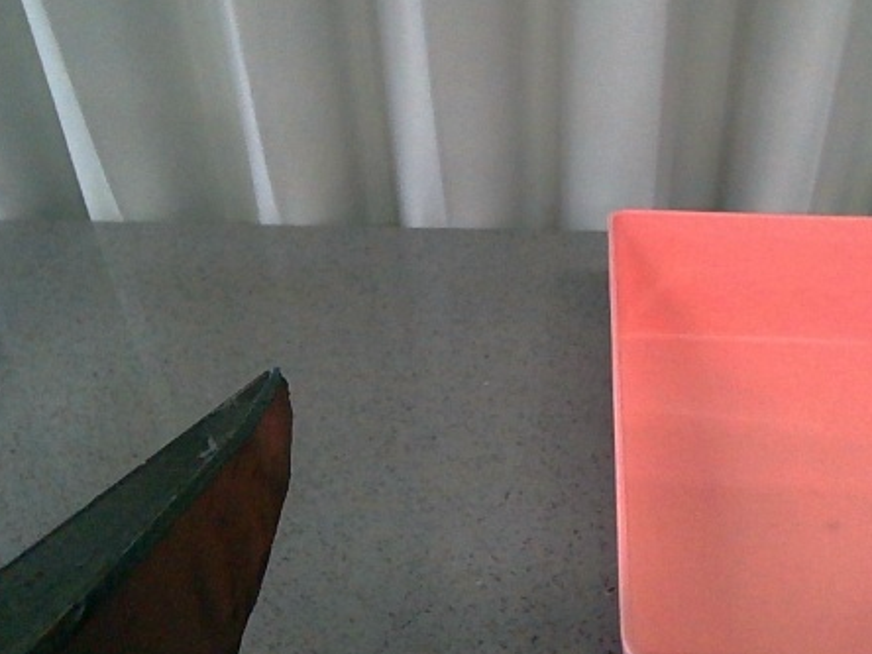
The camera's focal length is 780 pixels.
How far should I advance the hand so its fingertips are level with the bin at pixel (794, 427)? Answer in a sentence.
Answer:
Projected onto the approach axis, the distance from the fingertips to the bin at pixel (794, 427) comes to 28.9 cm.
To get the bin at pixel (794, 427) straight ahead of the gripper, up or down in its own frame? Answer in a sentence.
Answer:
In the gripper's frame, pointing straight at the bin at pixel (794, 427) requires the gripper to move down.
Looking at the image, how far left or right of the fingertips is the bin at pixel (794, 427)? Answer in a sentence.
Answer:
The left-right offset of the bin at pixel (794, 427) with respect to the end effector is 15.4 cm to the right.
